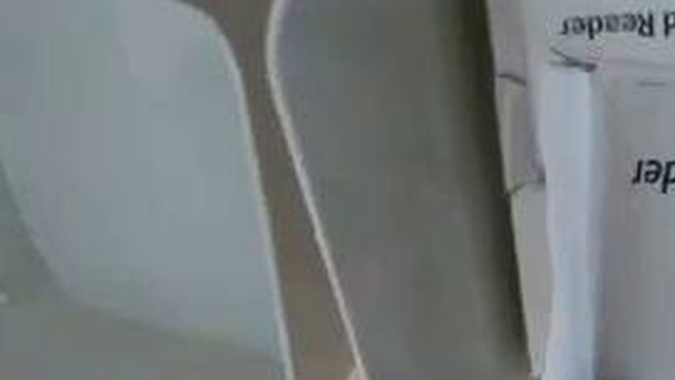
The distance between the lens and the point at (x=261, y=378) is 28.2 cm.
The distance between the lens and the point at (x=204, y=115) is 25.0 cm.
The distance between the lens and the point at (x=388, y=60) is 15.3 cm.
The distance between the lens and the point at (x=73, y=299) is 31.7 cm.
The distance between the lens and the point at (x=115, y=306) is 31.2 cm.
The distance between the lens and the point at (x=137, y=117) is 26.1 cm.
